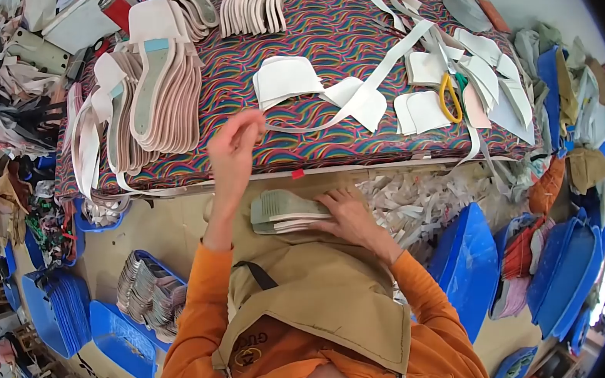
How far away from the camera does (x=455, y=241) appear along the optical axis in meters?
0.804

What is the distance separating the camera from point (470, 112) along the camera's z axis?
15.83 inches

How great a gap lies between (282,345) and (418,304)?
0.299m

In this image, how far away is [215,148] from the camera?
11.73 inches

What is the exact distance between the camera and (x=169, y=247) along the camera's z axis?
1.169 metres

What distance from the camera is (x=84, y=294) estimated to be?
1.066 m

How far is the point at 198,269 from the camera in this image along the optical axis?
336mm

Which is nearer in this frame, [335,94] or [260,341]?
[260,341]

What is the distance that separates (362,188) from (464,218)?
512 mm

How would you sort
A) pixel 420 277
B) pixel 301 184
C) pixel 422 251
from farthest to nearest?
pixel 422 251 → pixel 301 184 → pixel 420 277

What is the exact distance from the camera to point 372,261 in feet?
1.600

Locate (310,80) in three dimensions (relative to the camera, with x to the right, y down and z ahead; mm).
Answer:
(18, -200, 404)

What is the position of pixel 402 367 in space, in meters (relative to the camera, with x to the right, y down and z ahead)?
(0.101, 0.165, 0.161)

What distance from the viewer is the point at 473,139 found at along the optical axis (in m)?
0.410

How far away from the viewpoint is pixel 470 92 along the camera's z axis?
15.48 inches

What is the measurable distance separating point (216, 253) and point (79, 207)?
4.624 ft

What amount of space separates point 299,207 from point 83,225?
1486 millimetres

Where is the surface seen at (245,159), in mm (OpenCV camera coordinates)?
(-75, -39, 307)

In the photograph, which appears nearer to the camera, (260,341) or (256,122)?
(260,341)

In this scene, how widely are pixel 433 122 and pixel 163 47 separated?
1.673 feet

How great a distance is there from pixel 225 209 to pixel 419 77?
441 millimetres

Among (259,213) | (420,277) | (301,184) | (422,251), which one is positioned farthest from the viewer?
(422,251)

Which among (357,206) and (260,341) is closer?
(260,341)
